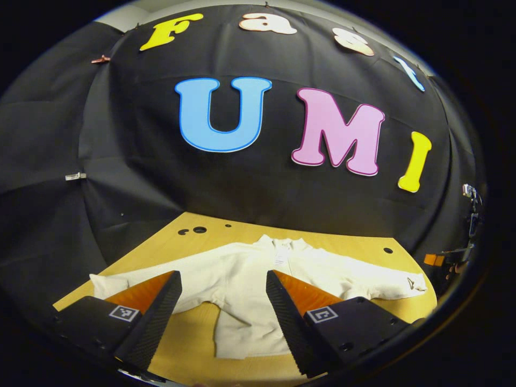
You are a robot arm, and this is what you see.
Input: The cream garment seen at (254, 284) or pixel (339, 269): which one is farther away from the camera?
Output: pixel (339, 269)
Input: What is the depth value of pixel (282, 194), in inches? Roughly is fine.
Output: 26 in
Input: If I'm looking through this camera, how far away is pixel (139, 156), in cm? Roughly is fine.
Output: 60 cm
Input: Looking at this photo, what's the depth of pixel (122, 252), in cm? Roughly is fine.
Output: 58 cm
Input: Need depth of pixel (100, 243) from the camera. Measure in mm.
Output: 495 mm
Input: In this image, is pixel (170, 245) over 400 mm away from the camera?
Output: yes
